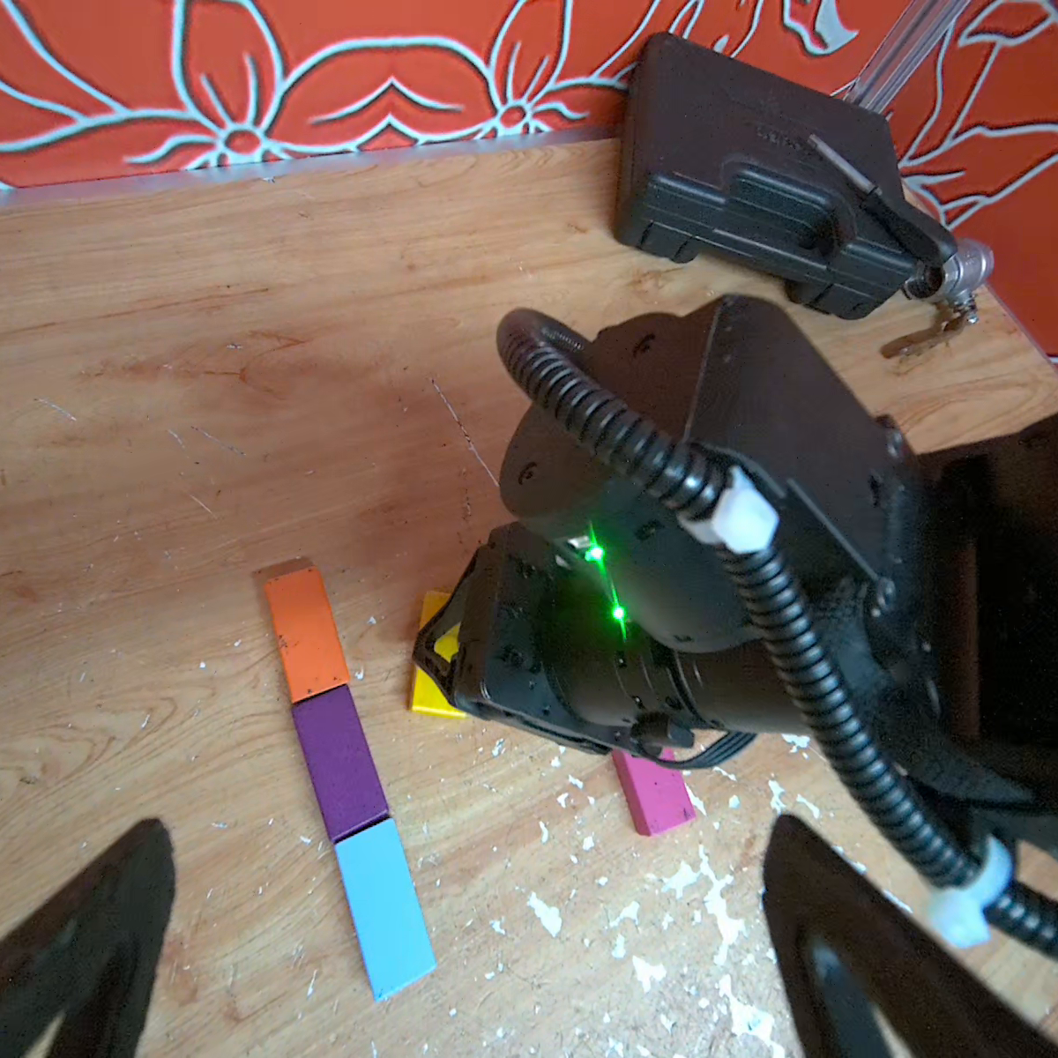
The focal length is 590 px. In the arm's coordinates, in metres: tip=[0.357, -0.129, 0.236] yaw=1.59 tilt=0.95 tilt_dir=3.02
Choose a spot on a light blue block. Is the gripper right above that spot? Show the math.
Light blue block: pixel (386, 906)
Going straight down, the gripper lands at: (379, 837)
Gap right in the picture ≈ 0.004 m
Gap up in the picture ≈ -0.026 m
Picture right, in the arm's axes = (cos(yaw), sin(yaw)) = (cos(1.59), sin(1.59)) = (-0.019, 1.000)
Picture up, in the arm's axes = (-sin(yaw), cos(yaw)) = (-1.000, -0.019)
Move = gap right × picture right + gap up × picture up = 0.004 × (-0.019, 1.000) + (-0.026) × (-1.000, -0.019) = (0.026, 0.004) m
Goal = tip + move = (0.357, -0.129) + (0.026, 0.004) = (0.383, -0.125) m
Distance to move = √(0.026² + 0.004²) = 0.026 m
Lined up (within 0.02 m)? 0.026 ≥ 0.02, so no
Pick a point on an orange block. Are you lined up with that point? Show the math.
Orange block: pixel (307, 642)
Going straight down, the gripper lands at: (379, 837)
Gap right in the picture ≈ -0.042 m
Gap up in the picture ≈ 0.082 m
Picture right, in the arm's axes = (cos(yaw), sin(yaw)) = (cos(1.59), sin(1.59)) = (-0.019, 1.000)
Picture up, in the arm's axes = (-sin(yaw), cos(yaw)) = (-1.000, -0.019)
Move = gap right × picture right + gap up × picture up = -0.042 × (-0.019, 1.000) + 0.082 × (-1.000, -0.019) = (-0.081, -0.044) m
Goal = tip + move = (0.357, -0.129) + (-0.081, -0.044) = (0.276, -0.173) m
Distance to move = √((-0.081)² + (-0.044)²) = 0.092 m
Lined up (within 0.02 m)? 0.092 ≥ 0.02, so no
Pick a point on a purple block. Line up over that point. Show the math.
Purple block: pixel (340, 765)
Going straight down, the gripper lands at: (379, 837)
Gap right in the picture ≈ -0.020 m
Gap up in the picture ≈ 0.028 m
Picture right, in the arm's axes = (cos(yaw), sin(yaw)) = (cos(1.59), sin(1.59)) = (-0.019, 1.000)
Picture up, in the arm's axes = (-sin(yaw), cos(yaw)) = (-1.000, -0.019)
Move = gap right × picture right + gap up × picture up = -0.020 × (-0.019, 1.000) + 0.028 × (-1.000, -0.019) = (-0.028, -0.021) m
Goal = tip + move = (0.357, -0.129) + (-0.028, -0.021) = (0.329, -0.150) m
Distance to move = √((-0.028)² + (-0.021)²) = 0.035 m
Lined up already (within 0.02 m)? 0.035 ≥ 0.02, so no
